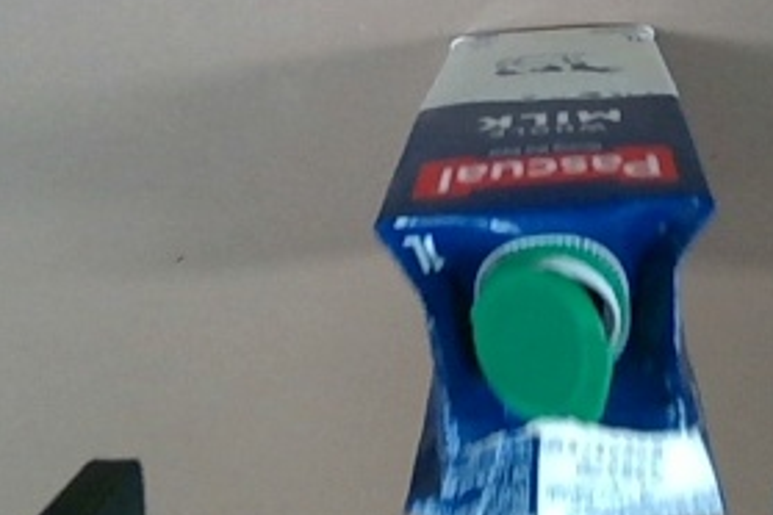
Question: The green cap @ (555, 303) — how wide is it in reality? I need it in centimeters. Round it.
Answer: 3 centimeters

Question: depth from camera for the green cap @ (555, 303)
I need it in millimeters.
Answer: 207 millimeters

